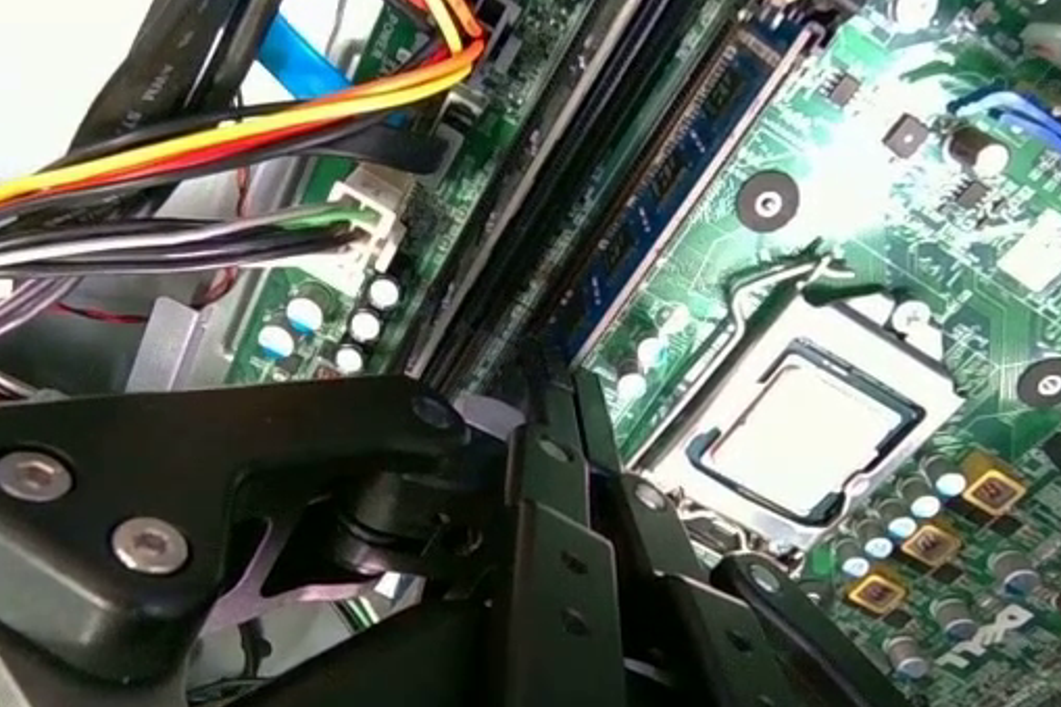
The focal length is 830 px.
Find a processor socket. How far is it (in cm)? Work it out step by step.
Position in the image: (813, 405)
Edges: (742, 523), (880, 297)
Size in the image = sqrt((880 - 742)**2 + (523 - 297)**2) = 265 px
Physical size ~ 6.0 cm
Distance from the camera = focal length * physical size / size in the image = 830 * 6.0 / 265 = 18.8 cm
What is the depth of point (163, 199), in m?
0.12
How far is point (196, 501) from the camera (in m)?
0.08
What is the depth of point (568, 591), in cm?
8.9
